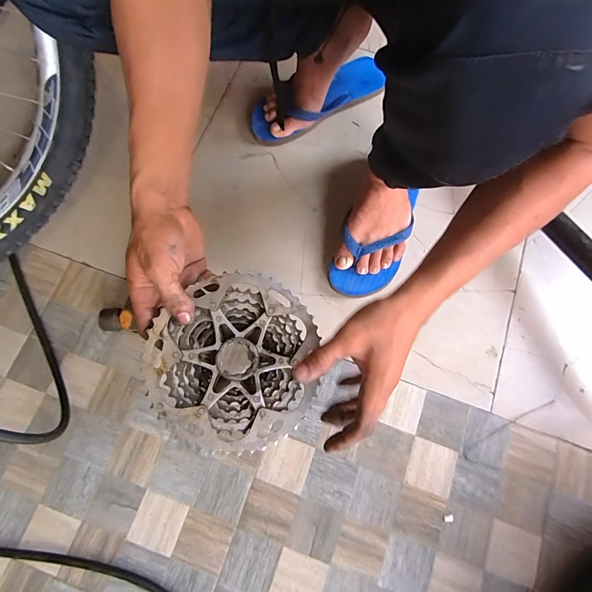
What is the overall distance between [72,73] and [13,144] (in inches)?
8.07

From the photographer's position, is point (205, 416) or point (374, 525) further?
point (374, 525)

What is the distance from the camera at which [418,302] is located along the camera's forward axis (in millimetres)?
333

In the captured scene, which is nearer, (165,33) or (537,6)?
(537,6)

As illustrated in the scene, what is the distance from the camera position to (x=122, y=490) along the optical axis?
50.0cm

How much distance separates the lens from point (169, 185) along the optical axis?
35.9 cm

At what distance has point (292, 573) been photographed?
18.84 inches

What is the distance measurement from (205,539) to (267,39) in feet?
2.216

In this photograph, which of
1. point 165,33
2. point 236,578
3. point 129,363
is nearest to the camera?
point 165,33

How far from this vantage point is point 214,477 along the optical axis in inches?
20.01

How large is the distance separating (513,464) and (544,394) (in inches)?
4.66

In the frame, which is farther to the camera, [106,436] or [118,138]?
[118,138]

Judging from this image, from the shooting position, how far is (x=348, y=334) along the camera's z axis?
1.069 ft

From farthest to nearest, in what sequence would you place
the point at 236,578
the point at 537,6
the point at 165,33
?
the point at 236,578 > the point at 165,33 > the point at 537,6

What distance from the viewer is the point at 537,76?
181 mm

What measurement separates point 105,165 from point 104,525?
569 mm

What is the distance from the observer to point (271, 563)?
1.578 ft

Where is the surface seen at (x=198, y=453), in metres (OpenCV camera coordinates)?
(-0.139, 0.225, 0.516)

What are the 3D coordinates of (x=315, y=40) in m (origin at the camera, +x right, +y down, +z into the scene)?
(0.029, -0.384, 0.544)

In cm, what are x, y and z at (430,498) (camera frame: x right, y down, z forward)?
(18.8, 28.3, 50.6)

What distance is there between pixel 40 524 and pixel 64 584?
0.082 m

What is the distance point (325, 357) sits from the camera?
325mm

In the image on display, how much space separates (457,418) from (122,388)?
1.639 ft
